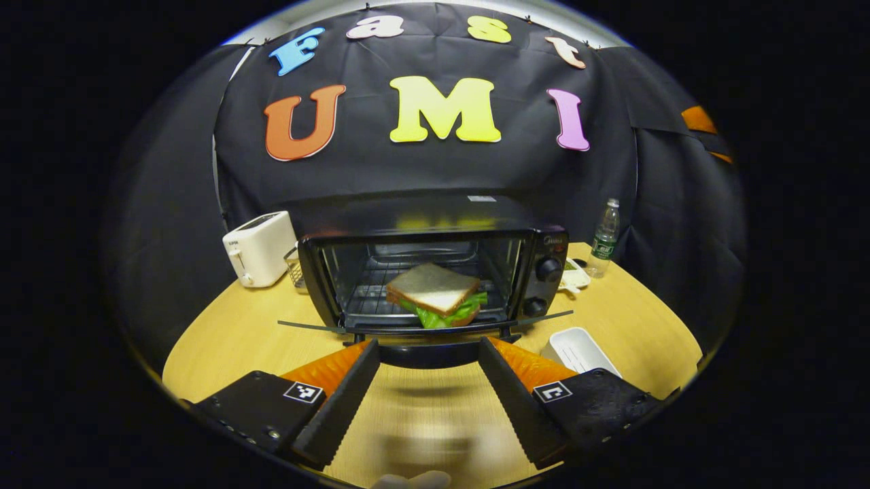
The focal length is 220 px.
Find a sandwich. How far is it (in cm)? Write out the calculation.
Pixel: (433, 291)
Edges: (389, 282), (479, 311)
Span in the image = √((479 - 389)² + (311 - 282)²) = 95 px
True span ≈ 13.4 cm
Depth = focal length · true span / span in the image = 220 · 13.4 / 95 = 31.0 cm
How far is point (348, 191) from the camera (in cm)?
56.1
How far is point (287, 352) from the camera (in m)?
0.248
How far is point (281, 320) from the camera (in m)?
0.310
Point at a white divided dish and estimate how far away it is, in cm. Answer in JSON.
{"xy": [572, 348], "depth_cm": 24.0}
